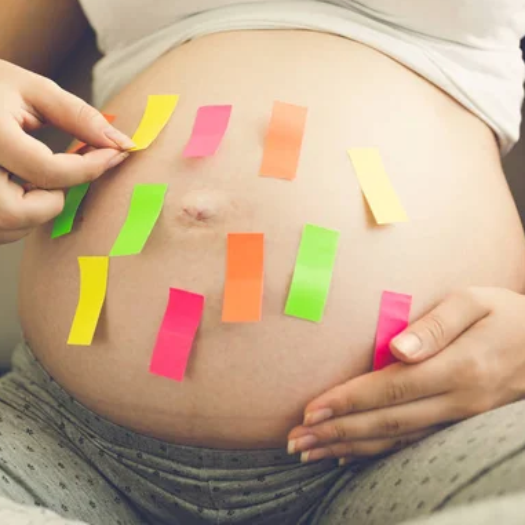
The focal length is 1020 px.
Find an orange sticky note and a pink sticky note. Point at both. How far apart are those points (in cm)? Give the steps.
Orange sticky note: pixel (243, 277), depth ≈ 54.5 cm
Pink sticky note: pixel (177, 334), depth ≈ 54.8 cm
Offset in the image plane ≈ 4.7 cm
Depth offset = 54.8 − 54.5 = 0.3 cm
Total distance = √(offset in the image plane² + depth offset²) = √(4.7² + 0.3²) = 4.7 cm
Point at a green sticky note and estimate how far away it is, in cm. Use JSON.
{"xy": [312, 273], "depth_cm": 54.3}
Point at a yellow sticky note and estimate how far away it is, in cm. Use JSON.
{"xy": [90, 298], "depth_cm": 57.5}
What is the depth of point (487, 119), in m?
0.625
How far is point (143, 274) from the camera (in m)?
0.565
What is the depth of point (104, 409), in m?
0.581
